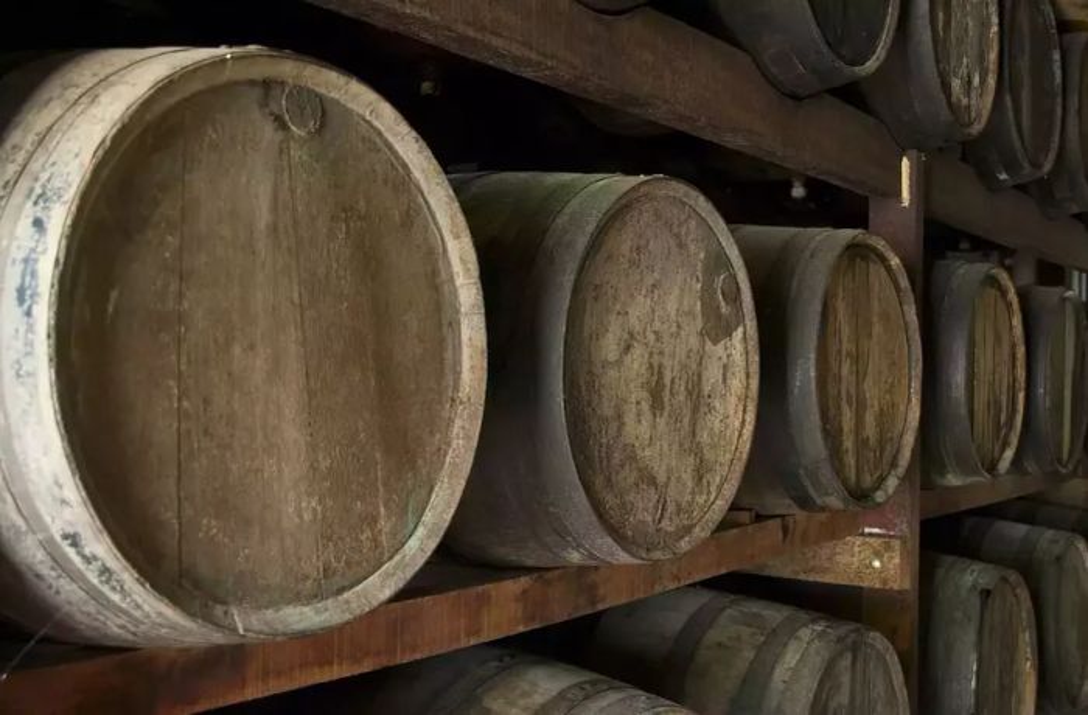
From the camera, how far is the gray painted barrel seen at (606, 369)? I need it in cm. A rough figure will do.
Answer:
275 centimetres
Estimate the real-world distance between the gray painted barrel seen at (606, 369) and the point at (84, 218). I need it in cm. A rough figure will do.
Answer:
98 centimetres
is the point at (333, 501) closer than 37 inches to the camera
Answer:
no
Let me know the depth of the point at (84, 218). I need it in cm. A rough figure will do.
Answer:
201 centimetres
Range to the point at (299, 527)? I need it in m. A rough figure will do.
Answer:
2.24 metres
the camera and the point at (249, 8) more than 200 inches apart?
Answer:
no
